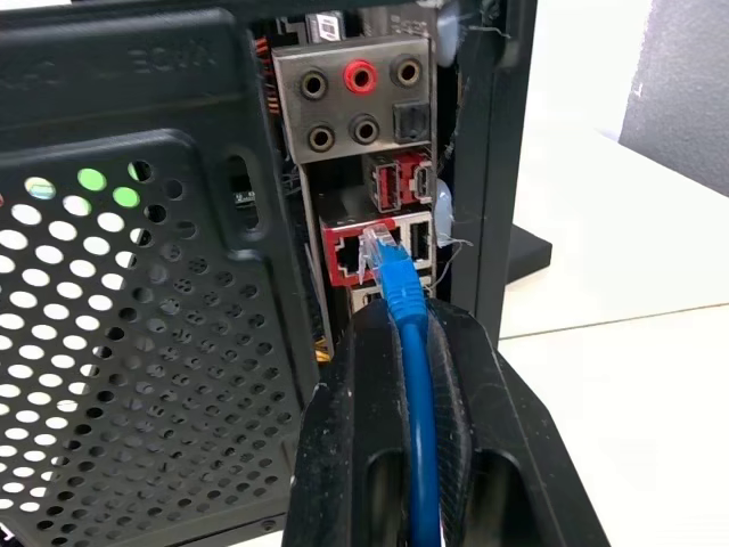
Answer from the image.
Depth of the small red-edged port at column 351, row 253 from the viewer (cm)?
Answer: Approx. 12.7 centimetres
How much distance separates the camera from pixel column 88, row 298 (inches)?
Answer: Approx. 4.4 inches
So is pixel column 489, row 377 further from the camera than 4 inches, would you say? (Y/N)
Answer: N
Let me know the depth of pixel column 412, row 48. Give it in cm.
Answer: Approx. 10.4 centimetres
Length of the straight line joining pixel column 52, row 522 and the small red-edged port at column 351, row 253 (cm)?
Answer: Approx. 13.3 centimetres
